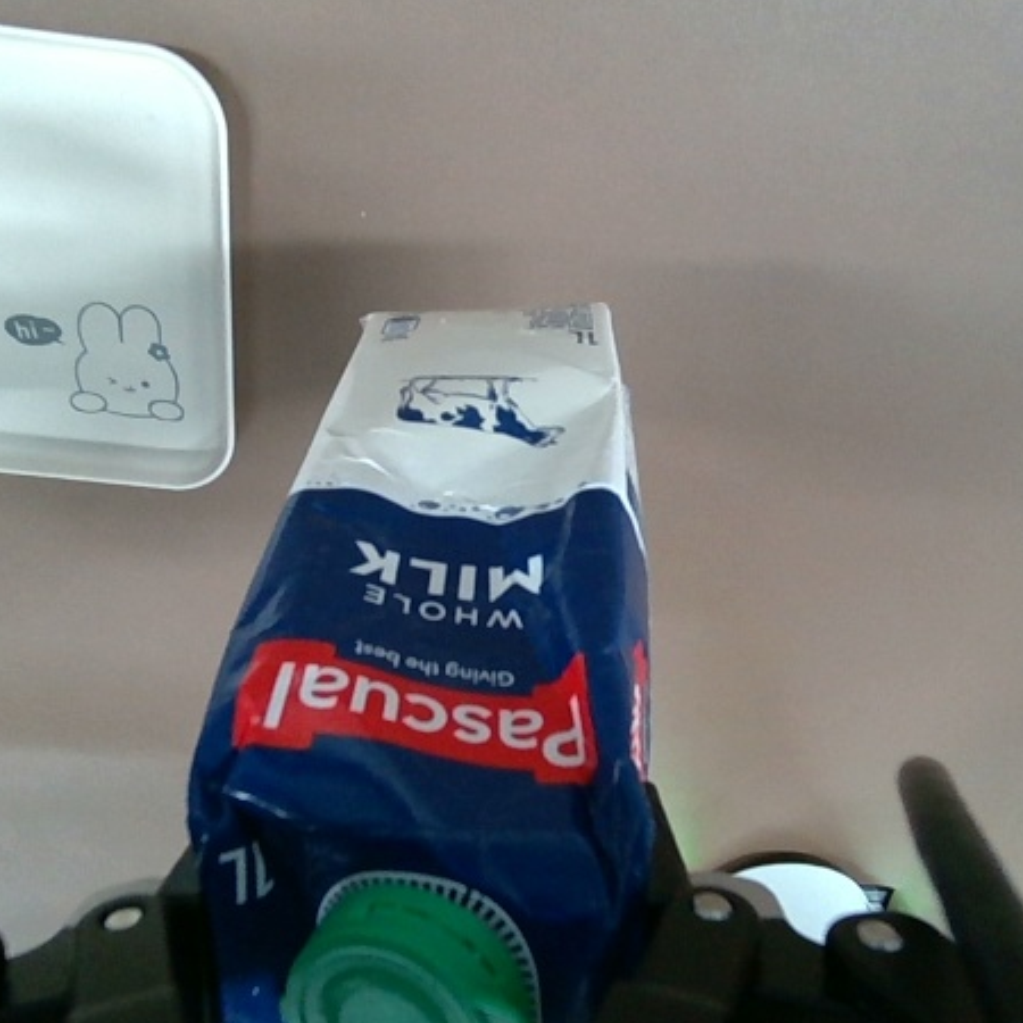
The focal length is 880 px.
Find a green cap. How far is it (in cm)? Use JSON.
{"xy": [398, 965], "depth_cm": 10.4}
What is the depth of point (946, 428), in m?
0.475
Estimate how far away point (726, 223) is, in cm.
42.0
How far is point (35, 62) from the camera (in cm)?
37.8
